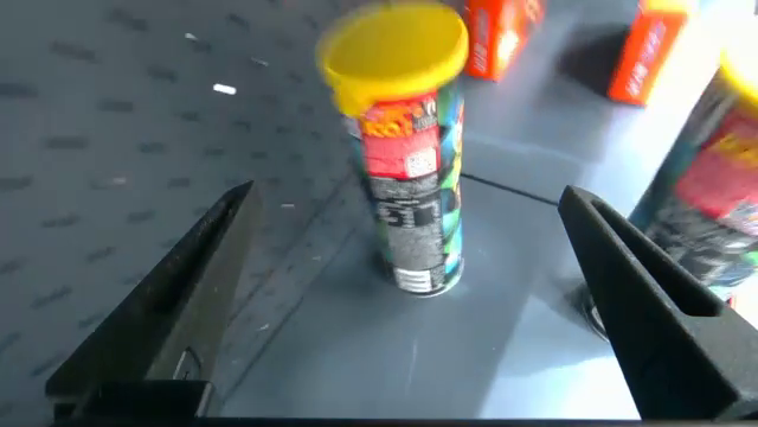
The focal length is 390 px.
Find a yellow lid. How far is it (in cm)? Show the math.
Position in the image: (393, 51)
Edges: (324, 74), (465, 26)
Apparent span = sqrt((465 - 324)**2 + (74 - 26)**2) = 149 px
True span ~ 6.7 cm
Depth = focal length * true span / apparent span = 390 * 6.7 / 149 = 17.5 cm
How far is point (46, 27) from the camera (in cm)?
13.9
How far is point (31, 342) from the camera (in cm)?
16.9
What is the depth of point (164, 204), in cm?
20.3
